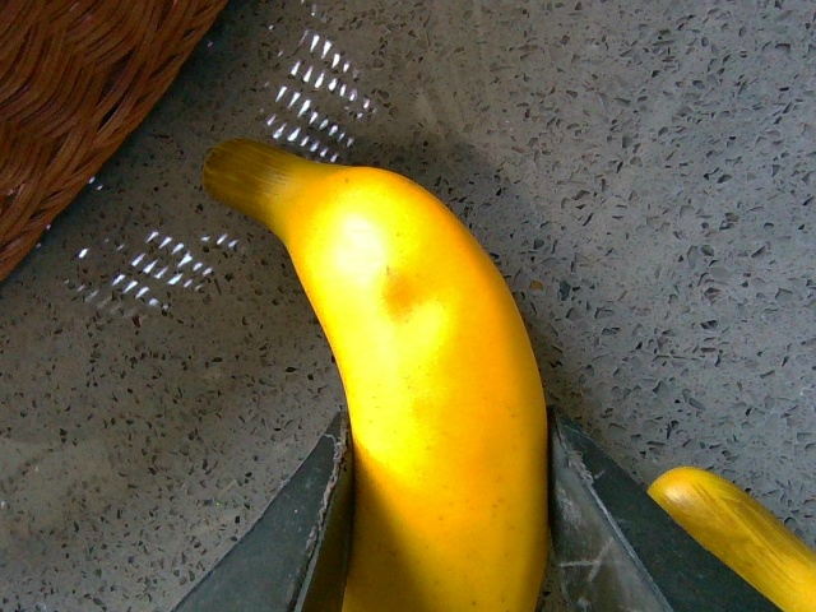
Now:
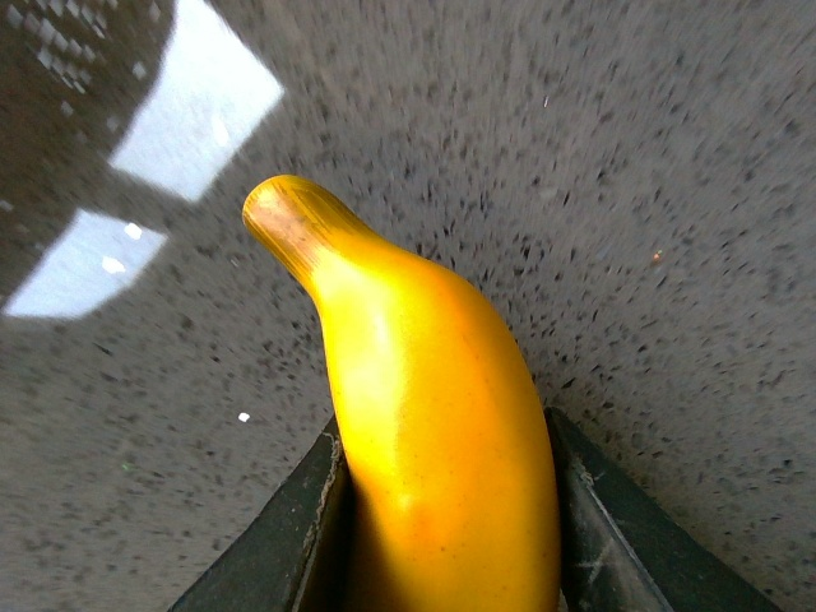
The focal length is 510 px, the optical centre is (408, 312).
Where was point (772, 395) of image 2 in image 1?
out of view
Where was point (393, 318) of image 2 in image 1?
moved
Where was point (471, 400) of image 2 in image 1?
moved
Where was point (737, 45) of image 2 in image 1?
out of view
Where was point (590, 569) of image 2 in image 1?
on the gripper
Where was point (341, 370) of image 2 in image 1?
moved
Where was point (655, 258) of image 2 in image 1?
out of view
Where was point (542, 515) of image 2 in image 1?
on the gripper
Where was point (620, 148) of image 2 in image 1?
out of view
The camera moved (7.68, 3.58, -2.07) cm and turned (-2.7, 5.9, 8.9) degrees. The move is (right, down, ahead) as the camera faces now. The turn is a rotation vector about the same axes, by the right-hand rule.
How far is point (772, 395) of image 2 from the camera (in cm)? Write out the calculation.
In image 1: out of view, so can't triangulate
Depth ≈ 11.9 cm
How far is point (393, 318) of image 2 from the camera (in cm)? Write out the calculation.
In image 1: it moved, so can't triangulate
Depth ≈ 8.1 cm
